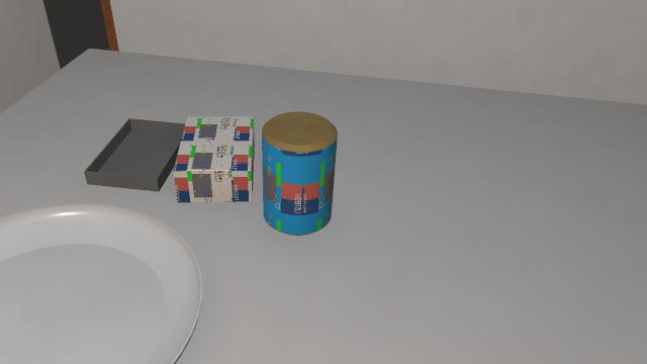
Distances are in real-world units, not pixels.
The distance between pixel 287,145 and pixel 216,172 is 115 mm.
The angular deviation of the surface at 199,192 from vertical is 0°.
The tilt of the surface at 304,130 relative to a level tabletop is 0°.
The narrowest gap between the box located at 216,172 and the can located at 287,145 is 18 mm.
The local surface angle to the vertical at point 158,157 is 90°.
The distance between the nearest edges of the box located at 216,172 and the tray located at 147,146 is 5 mm.
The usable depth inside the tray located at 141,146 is 16 mm.
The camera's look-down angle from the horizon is 35°.
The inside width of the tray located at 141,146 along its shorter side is 81 mm.
